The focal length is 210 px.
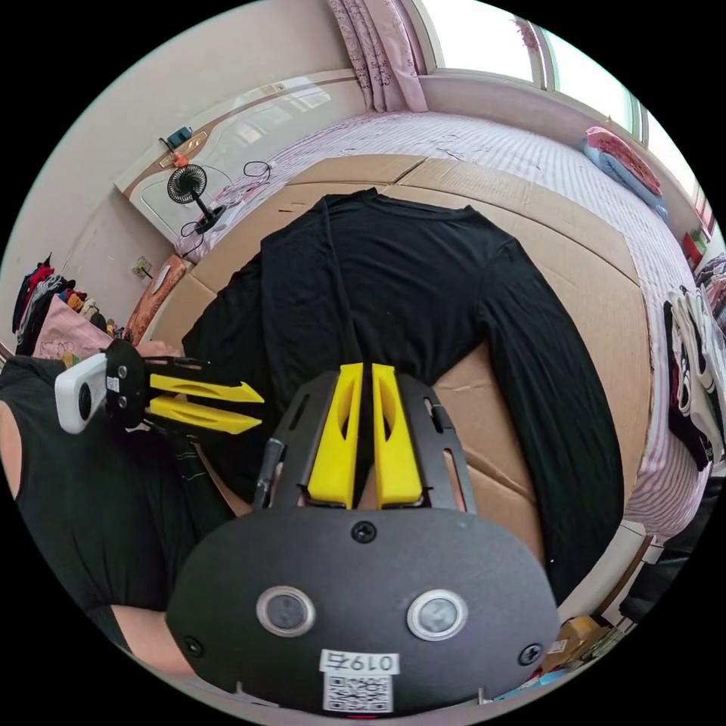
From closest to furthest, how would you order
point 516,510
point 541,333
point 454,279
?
point 516,510 < point 541,333 < point 454,279

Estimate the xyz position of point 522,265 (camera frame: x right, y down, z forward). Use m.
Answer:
(0.321, -0.210, 0.331)

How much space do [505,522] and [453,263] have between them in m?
0.442

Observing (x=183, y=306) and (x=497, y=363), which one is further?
(x=183, y=306)

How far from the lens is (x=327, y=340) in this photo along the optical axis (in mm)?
352

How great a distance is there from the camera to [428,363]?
293 mm

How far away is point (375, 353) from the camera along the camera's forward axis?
325 millimetres

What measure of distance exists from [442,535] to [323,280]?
0.443 meters

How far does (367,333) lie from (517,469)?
0.305m

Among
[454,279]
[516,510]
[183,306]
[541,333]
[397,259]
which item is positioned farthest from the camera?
[183,306]

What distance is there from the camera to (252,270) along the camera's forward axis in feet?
1.617

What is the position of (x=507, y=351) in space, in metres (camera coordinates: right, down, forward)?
(0.208, -0.025, 0.266)

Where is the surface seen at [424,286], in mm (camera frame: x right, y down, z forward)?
(108, -146, 355)

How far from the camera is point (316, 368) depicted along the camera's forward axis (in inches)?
13.27

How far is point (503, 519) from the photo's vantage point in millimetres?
206

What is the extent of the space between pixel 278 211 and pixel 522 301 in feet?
2.819

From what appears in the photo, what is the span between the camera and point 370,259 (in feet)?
1.338

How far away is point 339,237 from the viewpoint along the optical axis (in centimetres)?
46.1

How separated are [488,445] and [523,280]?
311 millimetres

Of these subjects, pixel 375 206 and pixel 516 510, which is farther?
pixel 375 206

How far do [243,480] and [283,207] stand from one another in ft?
2.954

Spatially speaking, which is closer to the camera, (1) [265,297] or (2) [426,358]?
(2) [426,358]

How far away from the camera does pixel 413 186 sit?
0.518 meters
